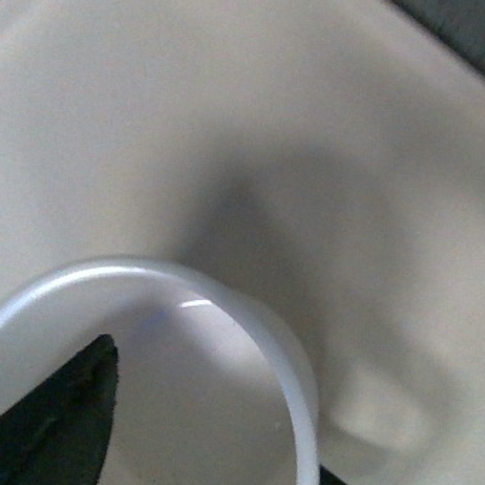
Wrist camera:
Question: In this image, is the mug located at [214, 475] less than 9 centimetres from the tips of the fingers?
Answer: No

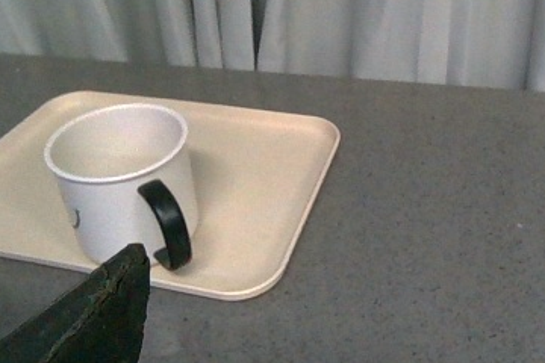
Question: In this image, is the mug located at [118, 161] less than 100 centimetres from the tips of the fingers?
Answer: Yes

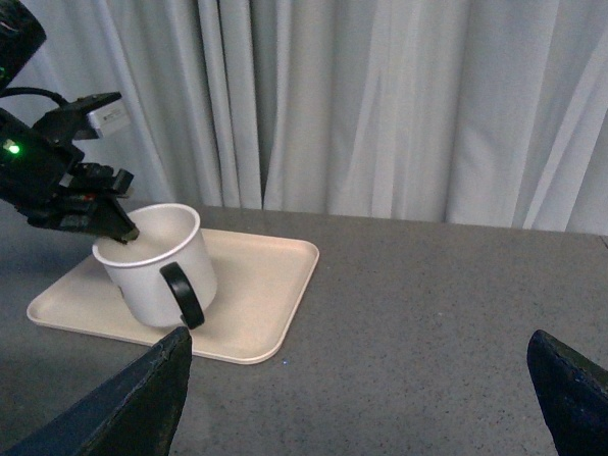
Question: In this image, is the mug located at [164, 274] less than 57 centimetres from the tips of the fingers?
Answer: Yes

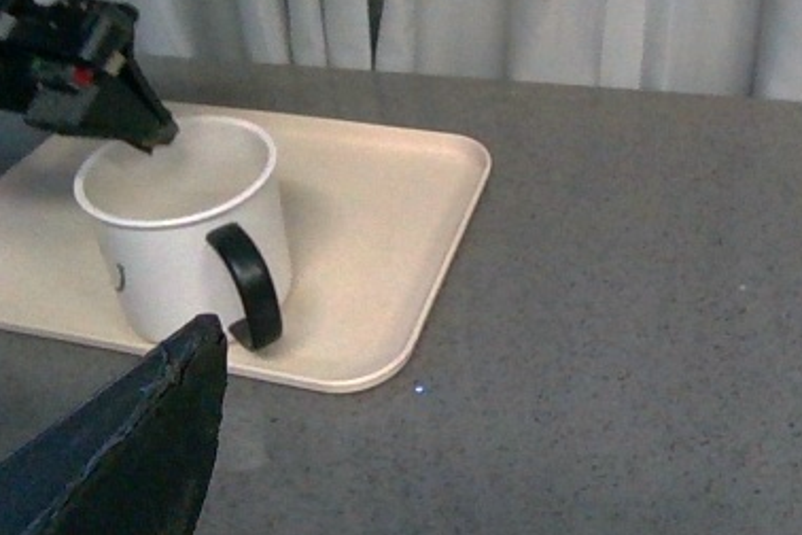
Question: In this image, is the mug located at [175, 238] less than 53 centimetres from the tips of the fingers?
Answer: Yes

